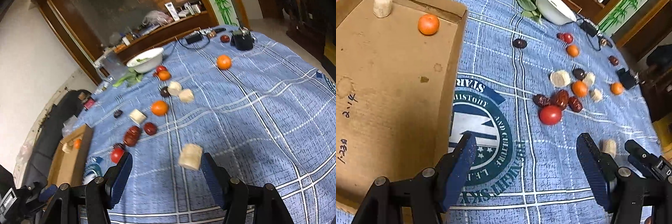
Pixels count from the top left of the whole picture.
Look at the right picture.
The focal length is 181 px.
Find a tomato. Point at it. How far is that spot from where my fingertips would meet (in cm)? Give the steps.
Where the fingertips would meet: pixel (526, 135), depth ≈ 13.1 cm
Tomato: pixel (550, 114), depth ≈ 25.4 cm
Ahead = object depth - fingertip depth = 25.4 - 13.1 = 12.3 cm
Right of the fingertips ≈ 3.4 cm
Down from the fingertips ≈ 0.4 cm
Straight-line distance = √(ahead² + right² + down²) = √(12.3² + 3.4² + 0.4²) = 12.8 cm
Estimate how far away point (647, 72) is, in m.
3.001
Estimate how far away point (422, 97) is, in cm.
18.1
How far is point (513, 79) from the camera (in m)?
0.285
